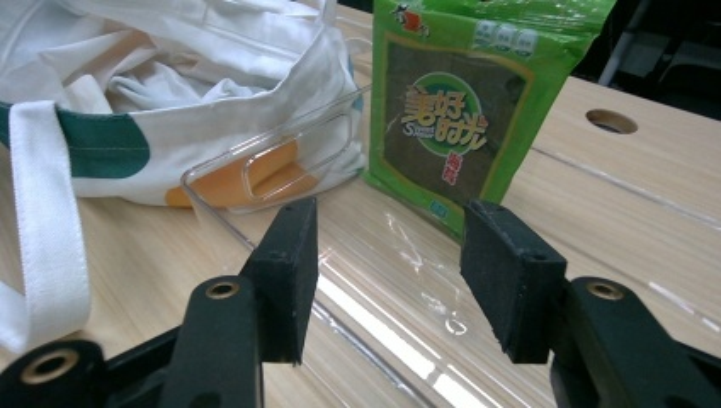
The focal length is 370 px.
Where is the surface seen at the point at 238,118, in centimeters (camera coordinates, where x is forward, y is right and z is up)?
(19.7, -6.5, 4.6)

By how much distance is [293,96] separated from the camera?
0.212 m

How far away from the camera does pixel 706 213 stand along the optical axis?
284mm

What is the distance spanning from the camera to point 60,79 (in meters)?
0.320

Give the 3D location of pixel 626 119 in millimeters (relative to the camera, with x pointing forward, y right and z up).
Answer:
(388, 282, 89)

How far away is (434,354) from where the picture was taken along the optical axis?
0.196 meters

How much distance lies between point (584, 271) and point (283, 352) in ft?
0.760

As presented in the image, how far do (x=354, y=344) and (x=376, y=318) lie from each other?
20 millimetres

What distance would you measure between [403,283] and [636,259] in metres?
0.162

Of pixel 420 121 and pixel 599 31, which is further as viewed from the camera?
pixel 420 121

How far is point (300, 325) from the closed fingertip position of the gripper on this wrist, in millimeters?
45

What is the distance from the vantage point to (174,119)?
0.630ft

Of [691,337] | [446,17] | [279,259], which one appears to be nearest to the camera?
[279,259]

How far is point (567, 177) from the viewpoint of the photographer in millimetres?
311

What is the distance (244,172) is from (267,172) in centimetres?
1.8

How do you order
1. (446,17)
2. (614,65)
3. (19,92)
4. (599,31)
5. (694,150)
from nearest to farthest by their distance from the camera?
(599,31) → (446,17) → (19,92) → (694,150) → (614,65)

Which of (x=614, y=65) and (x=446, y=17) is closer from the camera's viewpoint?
(x=446, y=17)

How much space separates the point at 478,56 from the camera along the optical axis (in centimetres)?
17.8

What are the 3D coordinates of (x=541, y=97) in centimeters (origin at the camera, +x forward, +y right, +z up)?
(16.8, 8.3, 4.9)

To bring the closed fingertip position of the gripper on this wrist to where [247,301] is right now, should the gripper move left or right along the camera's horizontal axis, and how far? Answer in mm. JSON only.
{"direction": "left", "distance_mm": 29}

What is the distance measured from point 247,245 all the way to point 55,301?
0.335 ft

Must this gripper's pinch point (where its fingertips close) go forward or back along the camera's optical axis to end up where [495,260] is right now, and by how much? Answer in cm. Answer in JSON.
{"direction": "back", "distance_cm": 2.9}

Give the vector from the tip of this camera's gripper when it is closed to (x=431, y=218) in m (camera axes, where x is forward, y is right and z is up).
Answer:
(0.157, 0.043, -0.004)

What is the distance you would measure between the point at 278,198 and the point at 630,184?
287 mm

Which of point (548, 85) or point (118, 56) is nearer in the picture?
point (548, 85)

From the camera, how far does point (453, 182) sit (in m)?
0.227

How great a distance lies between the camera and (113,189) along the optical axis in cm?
23.3
